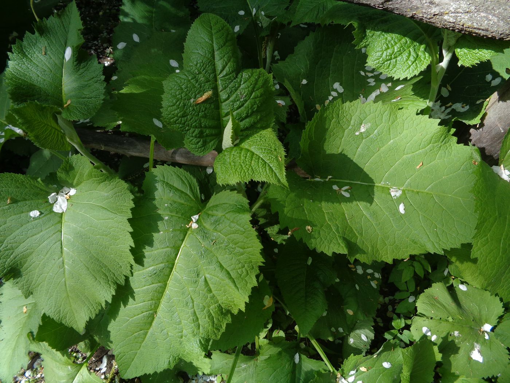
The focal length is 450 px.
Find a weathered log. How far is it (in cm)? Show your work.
Position in the image: (145, 146)
Endpoints: (80, 138), (308, 177)
Apparent size = √((308 − 80)² + (177 − 138)²) = 231 px
Actual size ≈ 34.2 cm
Depth = focal length × actual size / apparent size = 450 × 34.2 / 231 = 66.6 cm
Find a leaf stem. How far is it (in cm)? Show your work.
Position in the image: (79, 144)
Endpoints: (57, 115), (108, 173)
Apparent size = √((108 − 57)² + (173 − 115)²) = 77 px
Actual size ≈ 10.2 cm
Depth = focal length × actual size / apparent size = 450 × 10.2 / 77 = 59.6 cm
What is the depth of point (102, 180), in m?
0.541
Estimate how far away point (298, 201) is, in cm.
55.6
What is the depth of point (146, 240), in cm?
54.0
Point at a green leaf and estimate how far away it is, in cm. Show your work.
Position in the image: (182, 272)
Endpoints: (152, 371), (196, 182)
Apparent size = √((196 − 152)² + (371 − 182)²) = 194 px
Actual size ≈ 23.0 cm
Depth = focal length × actual size / apparent size = 450 × 23.0 / 194 = 53.4 cm
